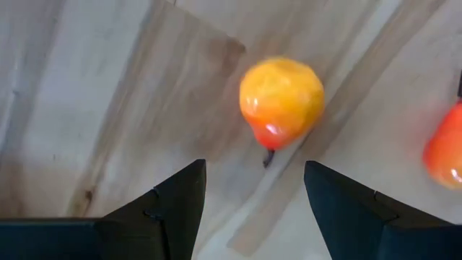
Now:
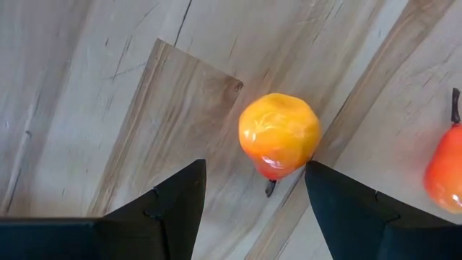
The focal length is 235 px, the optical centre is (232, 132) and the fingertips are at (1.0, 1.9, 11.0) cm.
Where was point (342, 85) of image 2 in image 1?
[351, 52]
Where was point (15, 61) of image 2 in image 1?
out of view
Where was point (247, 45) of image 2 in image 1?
[252, 5]
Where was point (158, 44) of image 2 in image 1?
[157, 2]
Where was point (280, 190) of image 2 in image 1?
[278, 161]
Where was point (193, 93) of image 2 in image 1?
[192, 56]
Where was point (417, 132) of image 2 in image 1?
[424, 105]
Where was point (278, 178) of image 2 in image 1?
[277, 148]
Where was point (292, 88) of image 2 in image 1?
[298, 54]
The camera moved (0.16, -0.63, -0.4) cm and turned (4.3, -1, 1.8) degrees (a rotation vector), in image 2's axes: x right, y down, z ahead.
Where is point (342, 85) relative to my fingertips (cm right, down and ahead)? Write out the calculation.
Same point in image 1: (351, 52)
Lens distortion: small
Without the rotation = (351, 52) rotated by (-4.3, 1, -1.8) degrees = (351, 67)
Disparity in y = 67 - 85 = -18 px
Pixels from centre = 67 - 132 = -65 px
Depth = (focal length * move down - pixels from centre * move ahead) / disparity = (235 * (-0.63) - (-65) * (-0.4)) / (-18) = (-148.05 - 26) / (-18) = -174.05 / (-18) = 9.7 cm
Right of the camera = (x - centre x) * depth / focal length = (342 - 232) * 9.7 / 235 = 4.5 cm
Down from the camera = (y - centre y) * depth / focal length = (85 - 132) * 9.7 / 235 = -1.9 cm
Offset = (right, down, depth) - fingertips = (4.5, -1.9, 9.7) - (1.0, 1.9, 11.0) = (3.5, -3.8, -1.3) cm
Between the fingers? no
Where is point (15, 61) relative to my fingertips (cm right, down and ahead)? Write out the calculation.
Same point in image 1: out of view, so can't triangulate
Estimated depth ~ 9.8 cm
Right of the camera = (x - centre x) * depth / focal length = (15 - 232) * 9.8 / 235 = -9.0 cm
Down from the camera = (y - centre y) * depth / focal length = (61 - 132) * 9.8 / 235 = -3.0 cm
Offset = (right, down, depth) - fingertips = (-9.0, -3.0, 9.8) - (1.0, 1.9, 11.0) = (-10.0, -4.9, -1.2) cm
Between the fingers? no
